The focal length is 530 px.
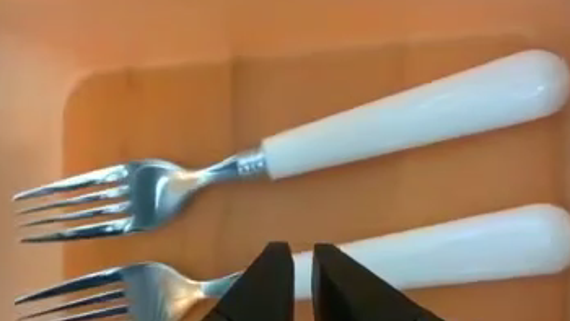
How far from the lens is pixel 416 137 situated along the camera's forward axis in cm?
15.0

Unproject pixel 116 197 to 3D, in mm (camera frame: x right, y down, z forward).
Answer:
(-57, 13, 173)

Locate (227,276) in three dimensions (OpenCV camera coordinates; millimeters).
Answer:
(-19, 37, 169)

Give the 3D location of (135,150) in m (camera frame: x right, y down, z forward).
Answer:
(-0.052, -0.003, 0.180)

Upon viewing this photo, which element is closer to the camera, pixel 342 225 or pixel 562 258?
pixel 562 258

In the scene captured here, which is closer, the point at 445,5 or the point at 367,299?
the point at 367,299

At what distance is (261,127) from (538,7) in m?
0.09

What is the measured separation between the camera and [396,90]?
0.16 meters

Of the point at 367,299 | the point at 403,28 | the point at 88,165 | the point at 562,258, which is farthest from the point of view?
the point at 88,165

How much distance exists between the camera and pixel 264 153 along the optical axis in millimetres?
161

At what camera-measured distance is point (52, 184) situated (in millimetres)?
175

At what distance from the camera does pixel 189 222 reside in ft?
0.57

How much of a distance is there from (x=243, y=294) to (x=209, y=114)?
4.09 inches

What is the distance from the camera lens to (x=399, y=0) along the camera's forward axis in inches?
6.36

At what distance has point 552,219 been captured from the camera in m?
0.14

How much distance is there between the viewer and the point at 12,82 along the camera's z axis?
0.544ft

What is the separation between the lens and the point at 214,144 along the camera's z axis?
0.566ft

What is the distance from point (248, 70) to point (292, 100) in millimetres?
18

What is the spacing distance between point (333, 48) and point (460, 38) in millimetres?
37

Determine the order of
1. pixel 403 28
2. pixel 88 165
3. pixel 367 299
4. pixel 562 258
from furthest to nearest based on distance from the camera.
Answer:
1. pixel 88 165
2. pixel 403 28
3. pixel 562 258
4. pixel 367 299

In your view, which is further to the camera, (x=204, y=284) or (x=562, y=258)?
(x=204, y=284)

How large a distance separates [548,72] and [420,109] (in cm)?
3.2
